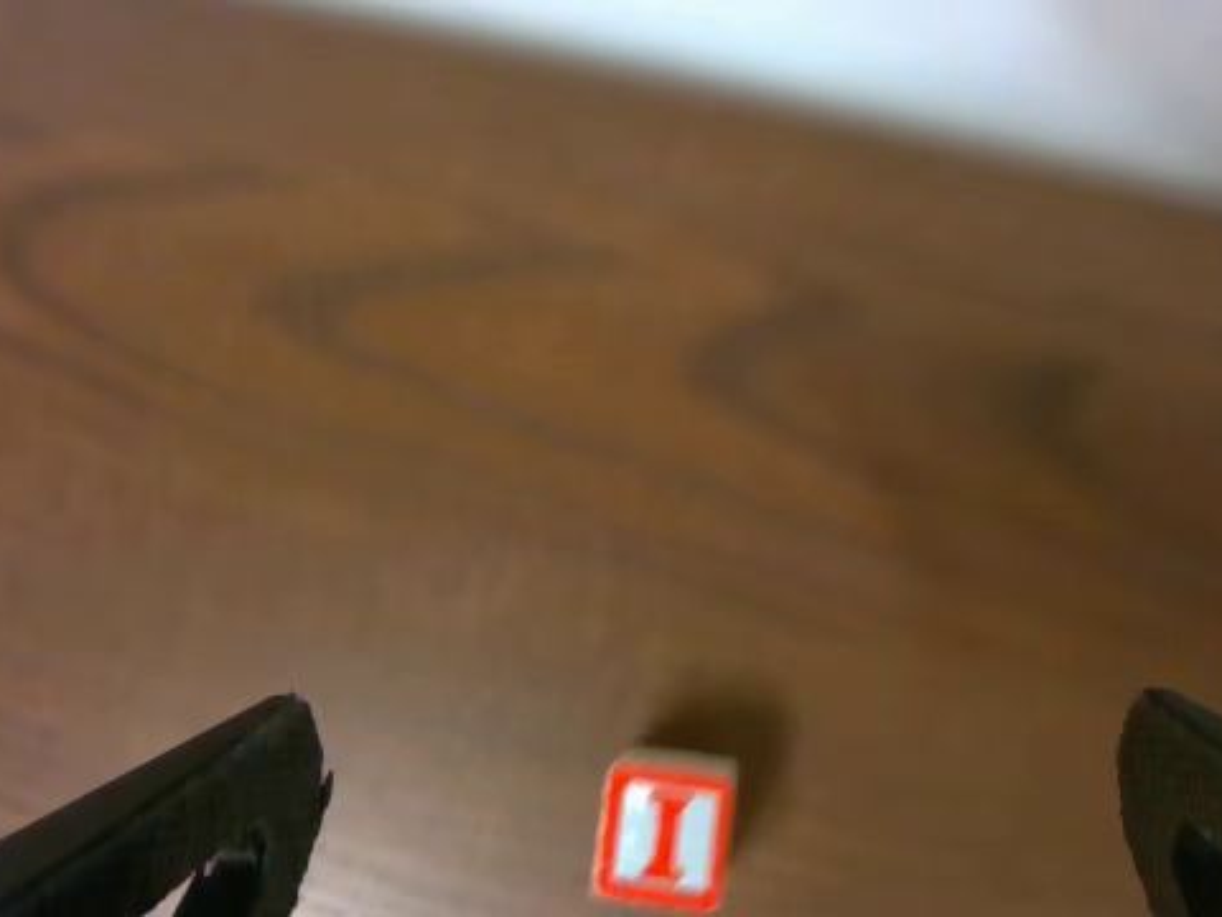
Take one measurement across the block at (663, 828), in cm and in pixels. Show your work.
True size ≈ 3.0 cm
Endpoints: (601, 821), (730, 837)
Apparent size = √((730 - 601)² + (837 - 821)²) = 130 px
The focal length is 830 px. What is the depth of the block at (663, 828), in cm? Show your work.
Depth = focal length × true size / apparent size = 830 × 3.0 / 130 = 19.2 cm
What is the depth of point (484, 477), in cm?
24.5
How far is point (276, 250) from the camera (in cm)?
26.4
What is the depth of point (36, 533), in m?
0.247
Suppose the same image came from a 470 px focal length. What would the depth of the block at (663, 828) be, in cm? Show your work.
Depth = focal length × true size / apparent size = 470 × 3.0 / 130 = 10.8 cm
